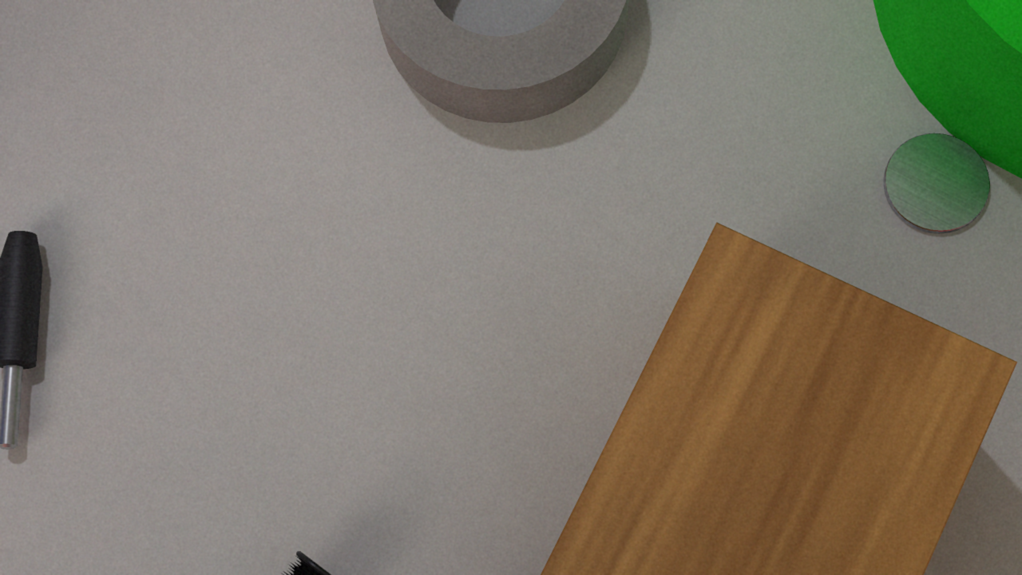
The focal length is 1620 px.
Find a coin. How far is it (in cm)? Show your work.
Position in the image: (936, 183)
Opposite edges: (899, 146), (973, 220)
Size in the image = √((973 - 899)² + (220 - 146)²) = 105 px
Physical size ≈ 2.2 cm
Distance from the camera = focal length · physical size / size in the image = 1620 · 2.2 / 105 = 33.9 cm
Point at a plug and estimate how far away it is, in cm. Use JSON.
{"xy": [17, 324], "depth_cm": 34.3}
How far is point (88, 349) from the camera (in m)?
0.350
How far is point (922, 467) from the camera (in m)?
0.286
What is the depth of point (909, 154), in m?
0.353
